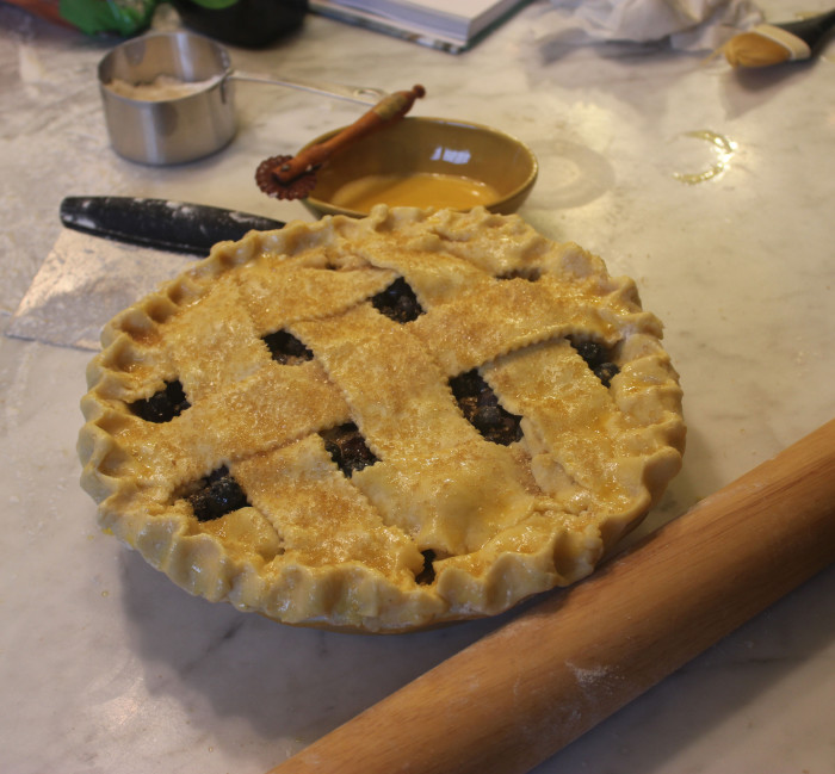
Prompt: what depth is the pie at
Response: About 52.5 cm

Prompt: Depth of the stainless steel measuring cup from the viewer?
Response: About 72.9 cm

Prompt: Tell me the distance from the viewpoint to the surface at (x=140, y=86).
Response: About 78.1 cm

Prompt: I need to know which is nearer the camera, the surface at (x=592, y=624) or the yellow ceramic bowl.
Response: The surface at (x=592, y=624)

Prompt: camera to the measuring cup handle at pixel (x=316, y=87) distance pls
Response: About 74.5 cm

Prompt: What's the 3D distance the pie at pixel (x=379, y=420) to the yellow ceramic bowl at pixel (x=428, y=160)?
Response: About 23.7 cm

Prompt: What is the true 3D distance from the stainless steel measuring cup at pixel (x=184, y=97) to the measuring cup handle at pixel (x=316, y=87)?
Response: About 7.6 cm

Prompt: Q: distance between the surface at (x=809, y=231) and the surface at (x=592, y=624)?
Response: About 30.8 cm

